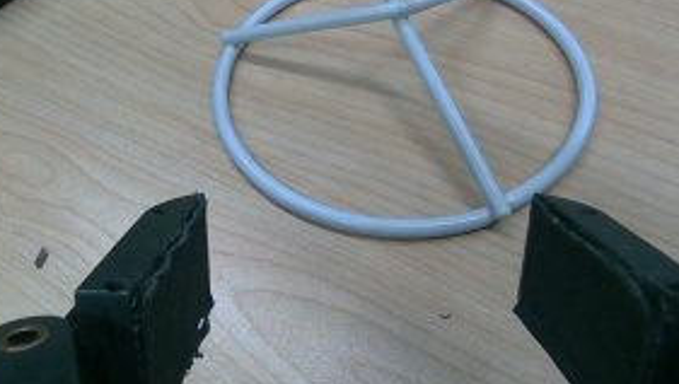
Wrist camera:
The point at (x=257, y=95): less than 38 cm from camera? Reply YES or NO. YES
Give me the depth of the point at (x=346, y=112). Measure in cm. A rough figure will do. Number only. 19
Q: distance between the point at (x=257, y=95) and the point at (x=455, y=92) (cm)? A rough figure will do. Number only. 7
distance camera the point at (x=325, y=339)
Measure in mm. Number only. 141
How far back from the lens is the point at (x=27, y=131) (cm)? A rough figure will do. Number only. 19
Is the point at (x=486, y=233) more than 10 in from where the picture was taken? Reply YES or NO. NO
